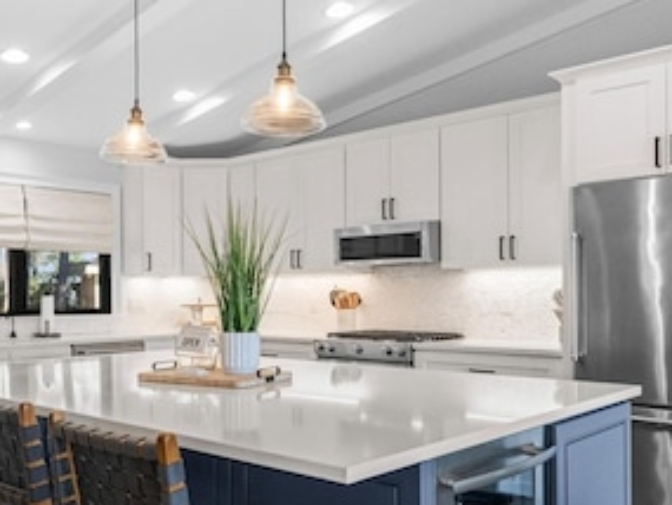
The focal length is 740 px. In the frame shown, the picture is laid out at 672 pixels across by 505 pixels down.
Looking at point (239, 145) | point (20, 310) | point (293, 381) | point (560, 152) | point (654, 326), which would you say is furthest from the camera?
point (239, 145)

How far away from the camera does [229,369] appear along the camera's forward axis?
8.63ft

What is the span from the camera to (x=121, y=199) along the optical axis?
6226mm

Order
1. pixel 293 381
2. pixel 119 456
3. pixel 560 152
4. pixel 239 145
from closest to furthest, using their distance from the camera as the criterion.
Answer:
1. pixel 119 456
2. pixel 293 381
3. pixel 560 152
4. pixel 239 145

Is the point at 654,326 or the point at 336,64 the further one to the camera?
the point at 336,64

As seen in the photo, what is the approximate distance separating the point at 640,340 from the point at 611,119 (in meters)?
1.11

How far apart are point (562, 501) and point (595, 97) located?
247 cm

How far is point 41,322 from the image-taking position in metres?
5.60

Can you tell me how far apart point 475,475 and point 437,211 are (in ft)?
11.6

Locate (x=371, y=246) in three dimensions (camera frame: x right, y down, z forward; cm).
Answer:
(23, -3, 546)

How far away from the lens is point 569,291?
4.00 meters

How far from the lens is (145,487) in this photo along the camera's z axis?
147cm

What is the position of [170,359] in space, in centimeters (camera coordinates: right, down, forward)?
(-75, 49, 328)

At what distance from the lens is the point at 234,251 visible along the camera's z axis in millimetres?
2604

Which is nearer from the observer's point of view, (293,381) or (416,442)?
(416,442)

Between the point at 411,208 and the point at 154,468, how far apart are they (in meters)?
4.07

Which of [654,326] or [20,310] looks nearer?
[654,326]

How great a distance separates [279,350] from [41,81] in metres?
2.59

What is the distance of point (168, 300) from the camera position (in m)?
6.43

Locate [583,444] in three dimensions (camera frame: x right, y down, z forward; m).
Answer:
(0.72, 0.57, 2.29)

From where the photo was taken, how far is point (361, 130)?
5.89 m

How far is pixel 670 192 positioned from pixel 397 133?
7.07ft

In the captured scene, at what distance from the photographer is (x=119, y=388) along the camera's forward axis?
250 centimetres
